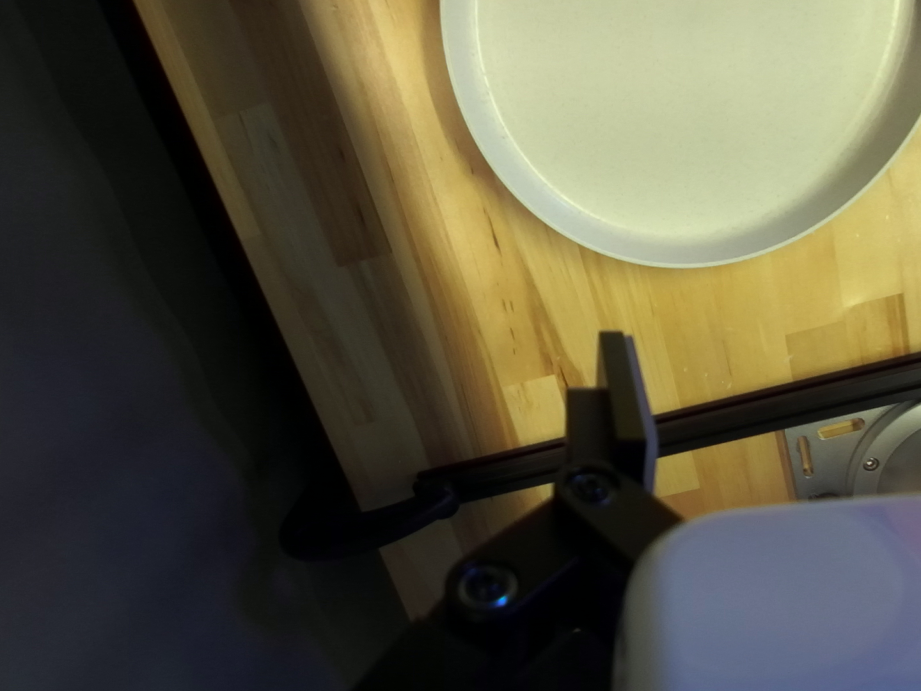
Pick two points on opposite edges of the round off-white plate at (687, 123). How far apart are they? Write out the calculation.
True size ≈ 22.3 cm
Opposite edges: (472, 133), (909, 133)
Size in pixels = 909 - 472 = 437 px
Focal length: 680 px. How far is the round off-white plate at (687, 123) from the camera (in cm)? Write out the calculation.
Depth = focal length * true size / size in pixels = 680 * 22.3 / 437 = 34.7 cm
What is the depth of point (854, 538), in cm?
7.4
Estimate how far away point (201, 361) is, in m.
0.49
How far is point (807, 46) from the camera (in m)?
0.35
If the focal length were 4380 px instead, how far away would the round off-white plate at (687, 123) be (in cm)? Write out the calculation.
Depth = focal length * true size / size in pixels = 4380 * 22.3 / 437 = 223.5 cm
